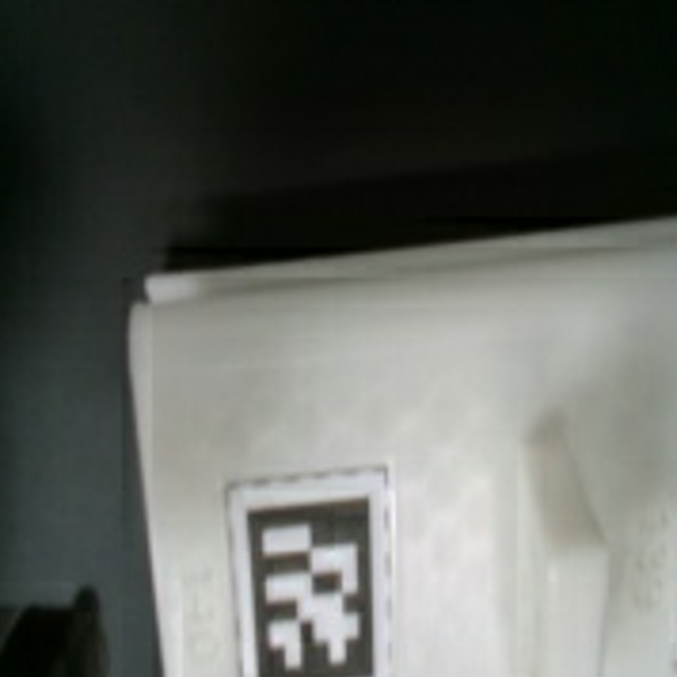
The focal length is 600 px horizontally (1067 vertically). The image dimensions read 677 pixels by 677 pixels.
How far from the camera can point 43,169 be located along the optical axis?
10.1cm

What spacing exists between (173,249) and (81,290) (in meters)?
0.016

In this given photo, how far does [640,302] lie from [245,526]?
0.065 m

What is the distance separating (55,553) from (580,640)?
91 mm

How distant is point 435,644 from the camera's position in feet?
0.331

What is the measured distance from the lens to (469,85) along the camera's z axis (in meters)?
0.096

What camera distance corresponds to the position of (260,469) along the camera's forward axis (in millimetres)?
96

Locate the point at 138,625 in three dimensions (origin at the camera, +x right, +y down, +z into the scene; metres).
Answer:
(-0.038, 0.031, 0.117)

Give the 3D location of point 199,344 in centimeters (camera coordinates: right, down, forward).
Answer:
(-2.1, 0.0, 9.3)

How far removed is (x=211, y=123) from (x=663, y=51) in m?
0.073

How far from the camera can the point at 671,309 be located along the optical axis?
8.9cm

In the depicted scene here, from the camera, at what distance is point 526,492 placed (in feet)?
0.293

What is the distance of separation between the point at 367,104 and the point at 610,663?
2.65 inches

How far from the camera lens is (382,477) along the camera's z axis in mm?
96

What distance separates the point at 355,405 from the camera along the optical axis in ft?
0.307

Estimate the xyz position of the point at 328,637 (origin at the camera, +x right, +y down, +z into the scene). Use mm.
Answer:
(-2, 28, 101)

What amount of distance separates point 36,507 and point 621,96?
10.9 centimetres

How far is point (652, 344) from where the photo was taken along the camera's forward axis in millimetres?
90
